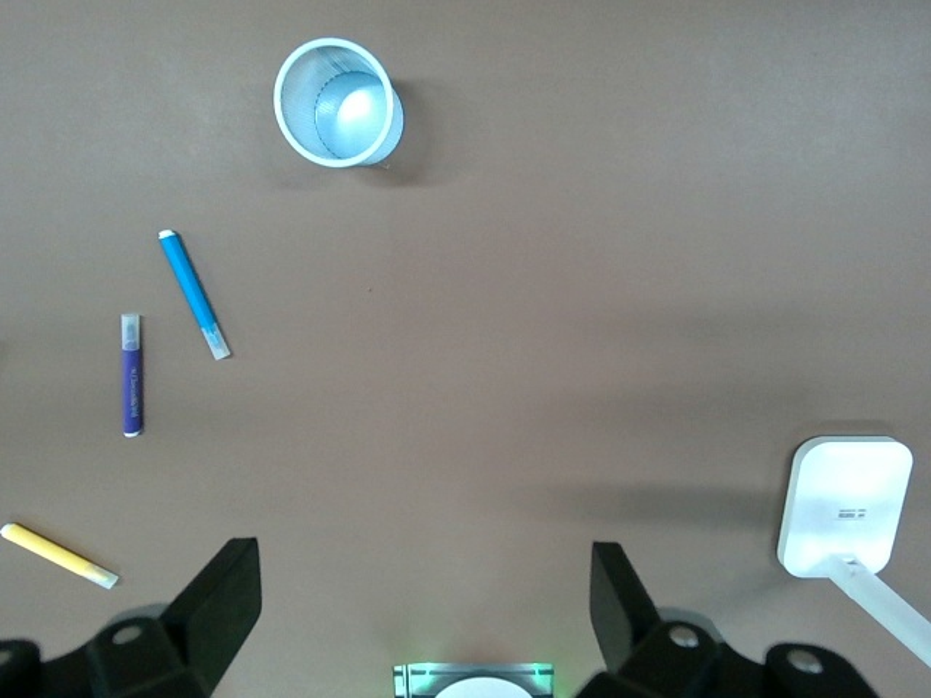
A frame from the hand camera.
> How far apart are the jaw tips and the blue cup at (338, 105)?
approximately 441 millimetres
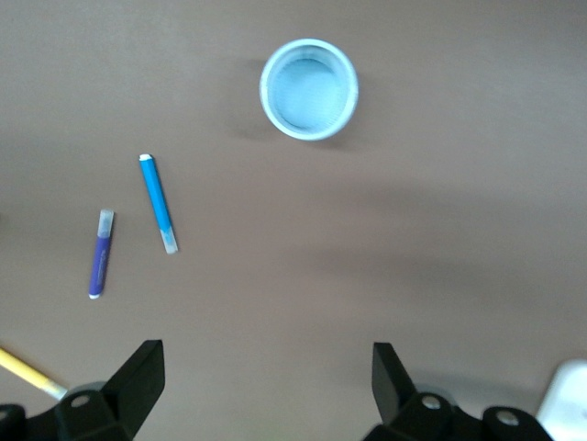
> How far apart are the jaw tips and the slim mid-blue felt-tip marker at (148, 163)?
approximately 347 millimetres
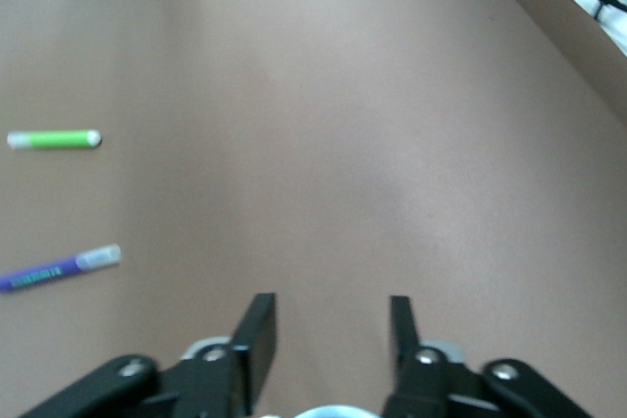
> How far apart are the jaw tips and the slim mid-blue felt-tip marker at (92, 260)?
approximately 329 millimetres
